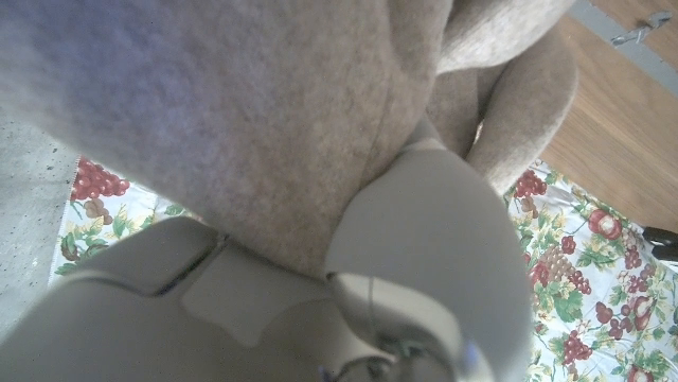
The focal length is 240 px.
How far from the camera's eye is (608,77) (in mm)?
291

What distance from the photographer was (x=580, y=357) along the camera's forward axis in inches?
23.54

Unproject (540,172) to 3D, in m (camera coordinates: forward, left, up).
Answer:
(0.549, -0.468, 0.057)

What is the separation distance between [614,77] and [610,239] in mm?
506

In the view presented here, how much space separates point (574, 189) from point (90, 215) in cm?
103.1

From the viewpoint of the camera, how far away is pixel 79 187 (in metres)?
0.42

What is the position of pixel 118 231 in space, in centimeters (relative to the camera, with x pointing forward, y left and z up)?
(45.2, 42.8, -5.8)

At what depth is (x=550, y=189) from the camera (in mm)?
553

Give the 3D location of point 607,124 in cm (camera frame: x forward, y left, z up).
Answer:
(35.7, -40.5, 10.4)

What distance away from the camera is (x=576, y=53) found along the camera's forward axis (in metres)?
0.28

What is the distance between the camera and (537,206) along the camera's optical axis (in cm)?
54.5

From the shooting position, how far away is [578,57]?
286 mm

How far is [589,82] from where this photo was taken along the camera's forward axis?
309mm

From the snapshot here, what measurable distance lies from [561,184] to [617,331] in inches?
15.57

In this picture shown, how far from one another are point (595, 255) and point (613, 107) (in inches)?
17.28

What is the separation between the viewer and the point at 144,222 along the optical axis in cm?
46.4
